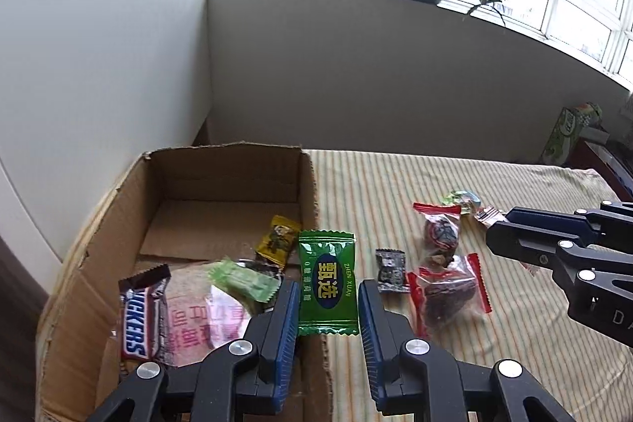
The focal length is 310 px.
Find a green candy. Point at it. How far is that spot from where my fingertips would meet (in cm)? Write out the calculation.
Where the fingertips would meet: at (328, 289), depth ~ 13.1 cm
Green candy: at (327, 253), depth ~ 13.0 cm
Forward = object depth - fingertip depth = 13.0 - 13.1 = -0.1 cm
Right of the fingertips ~ 0.0 cm
Down from the fingertips ~ -1.6 cm
Straight-line distance = sqrt(forward**2 + right**2 + down**2) = sqrt((-0.1)**2 + 0.0**2 + (-1.6)**2) = 1.6 cm
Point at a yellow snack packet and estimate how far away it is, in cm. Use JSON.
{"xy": [277, 244], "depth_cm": 25.9}
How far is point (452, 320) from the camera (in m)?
0.232
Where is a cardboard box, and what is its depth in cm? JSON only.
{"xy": [204, 203], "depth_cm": 30.0}
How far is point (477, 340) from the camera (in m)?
0.218
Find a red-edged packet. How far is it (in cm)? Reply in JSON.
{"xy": [441, 293], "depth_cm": 21.7}
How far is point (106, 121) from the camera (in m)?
0.285
